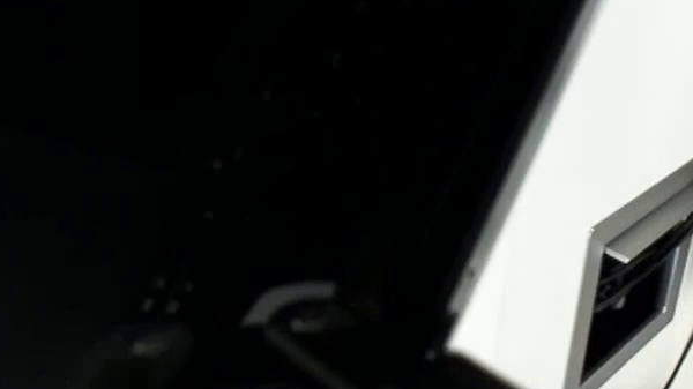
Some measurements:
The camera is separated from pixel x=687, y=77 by 50.7 cm.
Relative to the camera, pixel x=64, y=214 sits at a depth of 24.0 cm.
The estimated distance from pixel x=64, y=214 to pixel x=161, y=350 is 14.0 cm.
